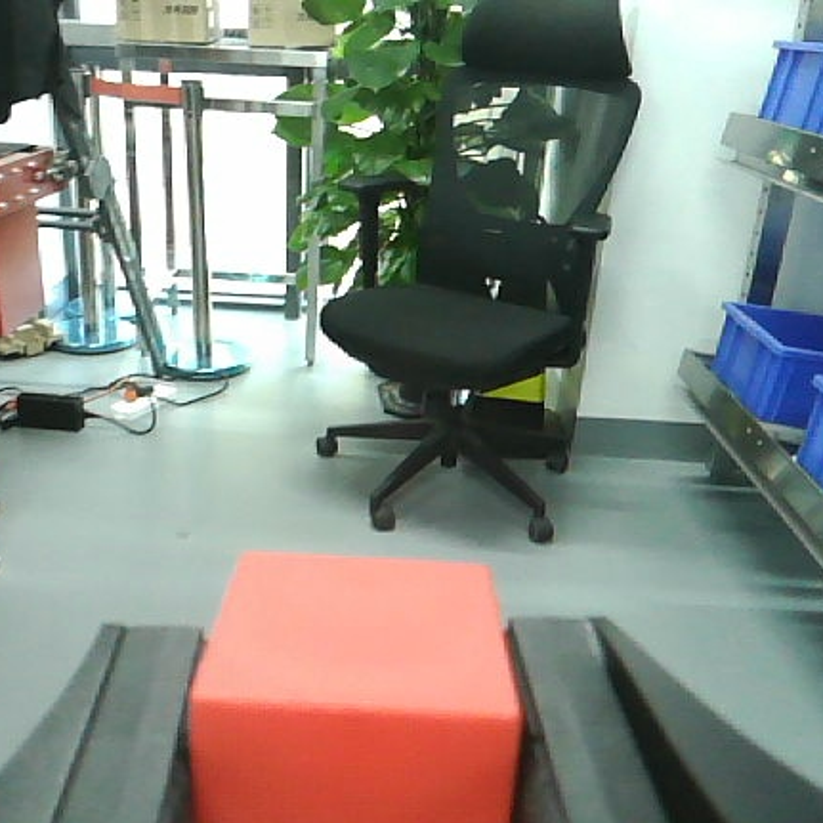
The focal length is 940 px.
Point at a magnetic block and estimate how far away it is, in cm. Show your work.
Position in the image: (358, 715)
Edges: (189, 735), (520, 735)
Size in the image = 520 - 189 = 331 px
Physical size ≈ 3.1 cm
Distance = focal length × physical size / size in the image = 940 × 3.1 / 331 = 8.8 cm
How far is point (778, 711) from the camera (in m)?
1.593
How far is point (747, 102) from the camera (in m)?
2.115
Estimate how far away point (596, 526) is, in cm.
214.8
